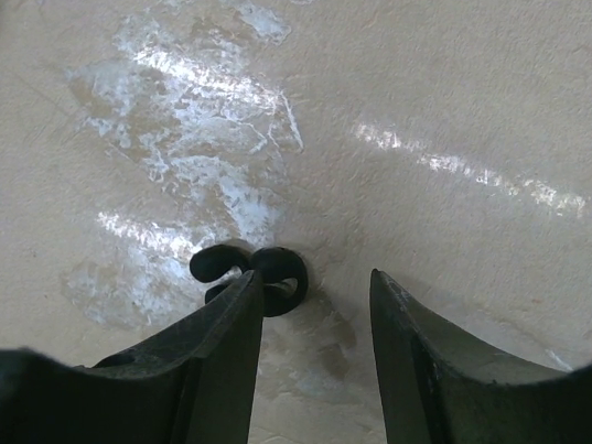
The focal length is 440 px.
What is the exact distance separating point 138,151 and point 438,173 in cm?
11.7

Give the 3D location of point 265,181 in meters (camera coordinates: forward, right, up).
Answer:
(0.169, -0.012, 0.016)

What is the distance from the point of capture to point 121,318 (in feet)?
0.608

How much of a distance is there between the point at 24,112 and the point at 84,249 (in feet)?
0.200

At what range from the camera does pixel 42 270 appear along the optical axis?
0.621ft

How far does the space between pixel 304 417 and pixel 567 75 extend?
0.535 ft

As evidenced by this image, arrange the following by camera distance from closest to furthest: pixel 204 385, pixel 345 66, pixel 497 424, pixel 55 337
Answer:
1. pixel 497 424
2. pixel 204 385
3. pixel 345 66
4. pixel 55 337

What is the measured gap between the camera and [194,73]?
6.68 inches

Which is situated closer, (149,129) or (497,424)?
(497,424)

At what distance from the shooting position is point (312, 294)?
17.0cm

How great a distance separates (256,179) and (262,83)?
3.6 cm

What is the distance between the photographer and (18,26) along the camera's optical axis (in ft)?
0.592

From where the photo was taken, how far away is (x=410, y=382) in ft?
0.265

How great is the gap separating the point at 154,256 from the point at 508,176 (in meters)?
0.141

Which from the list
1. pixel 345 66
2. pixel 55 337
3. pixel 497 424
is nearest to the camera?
pixel 497 424

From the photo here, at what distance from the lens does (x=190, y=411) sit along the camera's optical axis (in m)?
0.067

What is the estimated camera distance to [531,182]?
5.99 inches

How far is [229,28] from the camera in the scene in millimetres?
166

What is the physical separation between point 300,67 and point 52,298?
0.466 feet

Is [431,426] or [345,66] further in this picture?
[345,66]

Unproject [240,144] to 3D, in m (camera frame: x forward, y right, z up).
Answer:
(0.169, -0.021, 0.030)

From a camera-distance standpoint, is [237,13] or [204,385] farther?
[237,13]

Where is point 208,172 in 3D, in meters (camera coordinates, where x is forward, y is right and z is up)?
(0.173, -0.034, 0.019)
